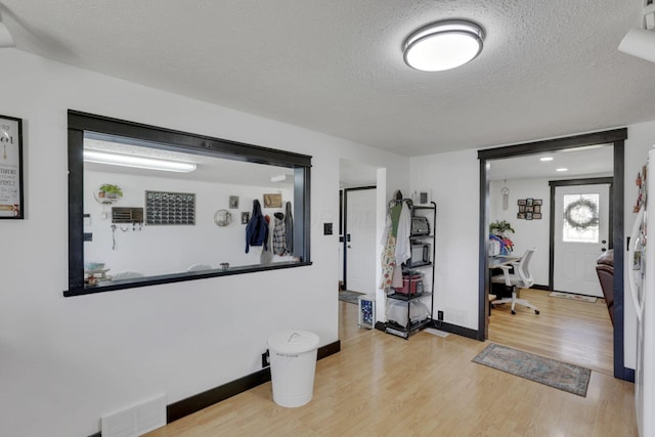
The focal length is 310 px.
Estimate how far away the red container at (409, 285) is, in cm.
362.5
